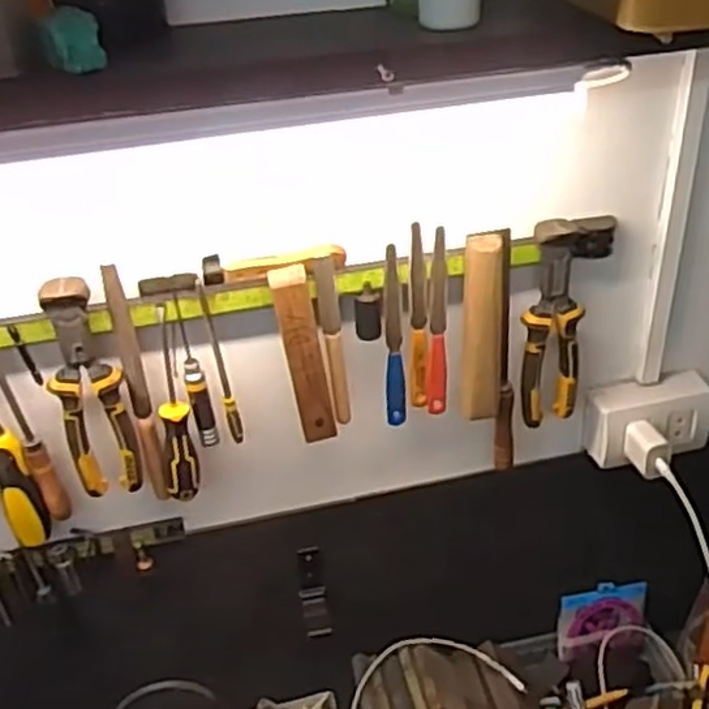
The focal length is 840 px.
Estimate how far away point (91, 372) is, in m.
0.693
